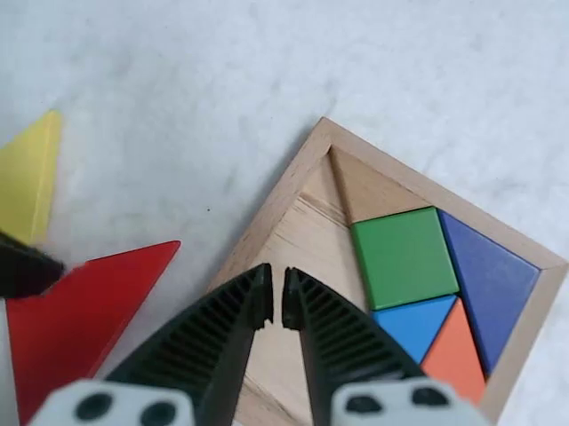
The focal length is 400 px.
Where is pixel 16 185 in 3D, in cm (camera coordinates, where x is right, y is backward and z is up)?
(-11.1, -16.2, 1.1)

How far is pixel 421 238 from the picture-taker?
0.157 metres

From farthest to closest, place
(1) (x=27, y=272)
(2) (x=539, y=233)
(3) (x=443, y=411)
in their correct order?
(2) (x=539, y=233)
(1) (x=27, y=272)
(3) (x=443, y=411)

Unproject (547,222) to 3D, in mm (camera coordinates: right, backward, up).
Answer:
(106, -168, -4)

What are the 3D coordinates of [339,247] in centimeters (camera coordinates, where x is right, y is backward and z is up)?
(1.9, -16.1, -1.4)

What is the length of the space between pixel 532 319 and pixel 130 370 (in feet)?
0.468

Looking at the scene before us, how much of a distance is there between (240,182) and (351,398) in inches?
4.32

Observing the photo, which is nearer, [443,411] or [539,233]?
[443,411]

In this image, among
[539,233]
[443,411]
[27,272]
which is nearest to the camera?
[443,411]

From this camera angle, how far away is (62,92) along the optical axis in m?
0.173

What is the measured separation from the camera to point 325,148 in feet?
0.543

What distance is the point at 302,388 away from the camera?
15.1 cm

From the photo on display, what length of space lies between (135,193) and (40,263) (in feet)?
0.139

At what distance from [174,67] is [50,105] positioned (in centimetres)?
5.5

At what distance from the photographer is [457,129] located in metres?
0.175

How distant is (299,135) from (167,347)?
0.354ft

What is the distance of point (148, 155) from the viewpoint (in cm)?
16.8

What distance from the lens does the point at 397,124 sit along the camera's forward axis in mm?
175

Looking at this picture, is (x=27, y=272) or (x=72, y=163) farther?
(x=72, y=163)

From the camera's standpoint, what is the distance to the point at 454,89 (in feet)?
0.587

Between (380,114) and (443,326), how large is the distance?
3.59 inches

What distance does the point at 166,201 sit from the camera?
16.5 cm

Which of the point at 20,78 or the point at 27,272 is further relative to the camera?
the point at 20,78
